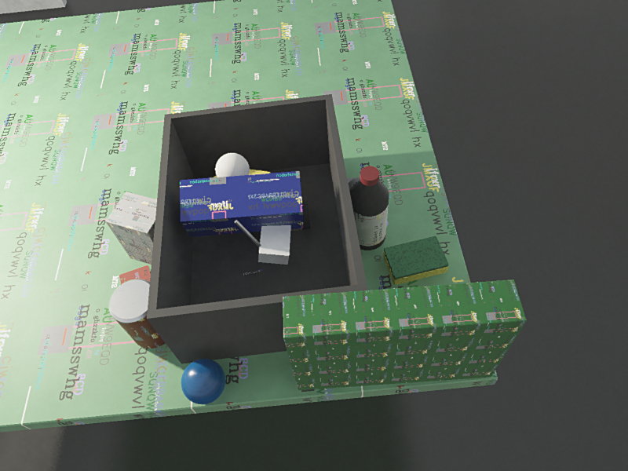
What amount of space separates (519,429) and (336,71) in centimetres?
103.3

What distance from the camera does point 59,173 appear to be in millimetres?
1096

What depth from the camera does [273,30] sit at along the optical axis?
132.9 centimetres

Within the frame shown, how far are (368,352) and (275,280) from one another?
276 millimetres

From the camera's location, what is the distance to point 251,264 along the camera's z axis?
932 millimetres

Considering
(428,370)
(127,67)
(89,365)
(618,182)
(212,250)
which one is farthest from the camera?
(618,182)

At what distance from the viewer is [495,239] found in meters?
1.706

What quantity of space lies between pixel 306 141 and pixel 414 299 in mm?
456

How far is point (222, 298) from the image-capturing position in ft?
2.946

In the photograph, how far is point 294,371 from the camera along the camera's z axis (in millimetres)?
733

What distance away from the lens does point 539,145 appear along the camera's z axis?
1.923 m

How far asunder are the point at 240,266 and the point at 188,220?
157 millimetres

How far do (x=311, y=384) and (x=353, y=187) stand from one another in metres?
0.318

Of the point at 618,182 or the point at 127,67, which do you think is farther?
the point at 618,182

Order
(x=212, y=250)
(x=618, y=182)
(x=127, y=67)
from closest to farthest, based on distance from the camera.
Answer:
(x=212, y=250)
(x=127, y=67)
(x=618, y=182)

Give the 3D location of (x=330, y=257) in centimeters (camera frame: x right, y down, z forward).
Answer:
(3.0, 3.9, 93.1)

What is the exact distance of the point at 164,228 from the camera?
31.21 inches

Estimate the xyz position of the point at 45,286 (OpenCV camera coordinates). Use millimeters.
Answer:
(-486, 92, 940)

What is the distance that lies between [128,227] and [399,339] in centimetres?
48.0

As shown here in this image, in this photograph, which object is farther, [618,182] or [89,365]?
[618,182]

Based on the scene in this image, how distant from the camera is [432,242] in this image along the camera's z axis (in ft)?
2.973

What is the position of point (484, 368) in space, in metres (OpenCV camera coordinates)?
(0.250, 0.195, 0.760)
